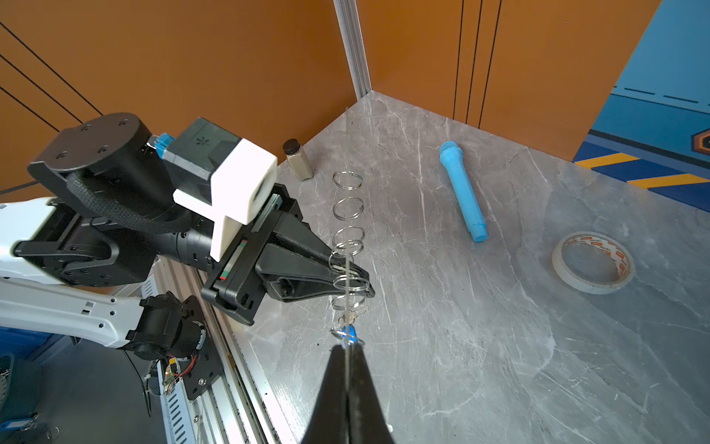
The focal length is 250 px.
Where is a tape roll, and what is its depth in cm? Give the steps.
Position in the image: (592, 261)
Edges: (579, 290), (606, 236)
Apparent size = sqrt((606 - 579)^2 + (290 - 236)^2) = 60 px
True size: about 9.8 cm
Depth = focal length * true size / apparent size = 250 * 9.8 / 60 = 40.8 cm
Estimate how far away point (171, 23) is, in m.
0.50
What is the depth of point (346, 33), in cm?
72.8
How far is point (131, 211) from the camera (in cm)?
17.5
